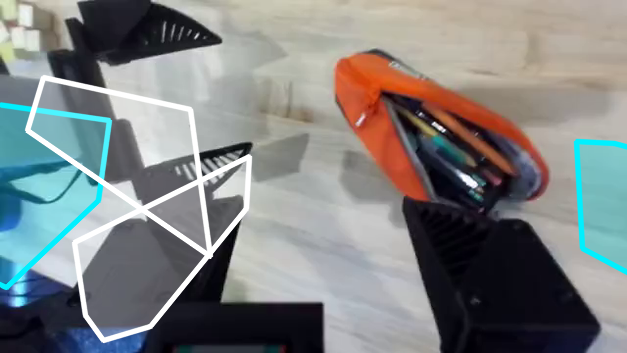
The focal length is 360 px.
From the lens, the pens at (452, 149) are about 357 mm away.
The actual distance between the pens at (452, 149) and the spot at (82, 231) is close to 594 mm.
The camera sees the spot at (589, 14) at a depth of 341 mm.
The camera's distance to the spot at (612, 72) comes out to 340 mm.
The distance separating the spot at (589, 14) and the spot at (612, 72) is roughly 59 mm.
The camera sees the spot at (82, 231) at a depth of 598 mm.
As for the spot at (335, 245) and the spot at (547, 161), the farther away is the spot at (335, 245).
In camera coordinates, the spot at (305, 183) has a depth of 456 mm.
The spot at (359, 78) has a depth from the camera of 335 mm.
